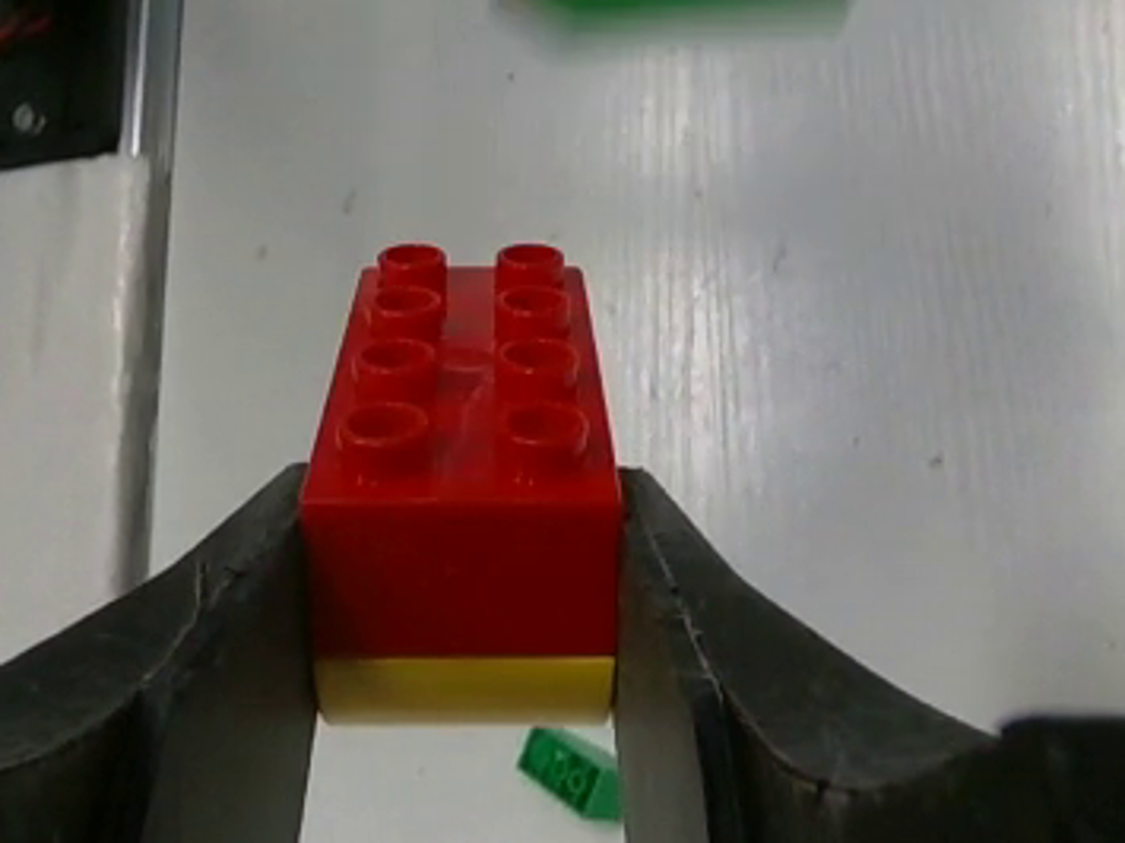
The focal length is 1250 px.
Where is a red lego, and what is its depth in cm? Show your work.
Position in the image: (464, 489)
Opposite edges: (315, 450), (613, 453)
Size in pixels = sqrt((613 - 315)^2 + (453 - 450)^2) = 298 px
Physical size ≈ 3.1 cm
Distance from the camera = focal length * physical size / size in pixels = 1250 * 3.1 / 298 = 13.0 cm
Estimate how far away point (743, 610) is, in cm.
9.9
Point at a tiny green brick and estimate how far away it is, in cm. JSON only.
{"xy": [562, 762], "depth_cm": 36.6}
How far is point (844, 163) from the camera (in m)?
0.38
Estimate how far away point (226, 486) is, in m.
0.45
